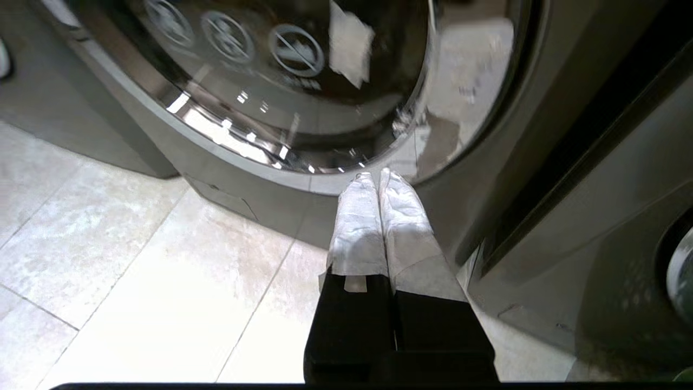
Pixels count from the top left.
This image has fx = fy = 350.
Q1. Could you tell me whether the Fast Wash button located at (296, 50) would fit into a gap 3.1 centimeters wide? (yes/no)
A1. no

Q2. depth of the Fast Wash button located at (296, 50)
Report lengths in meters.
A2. That's 0.341 meters.

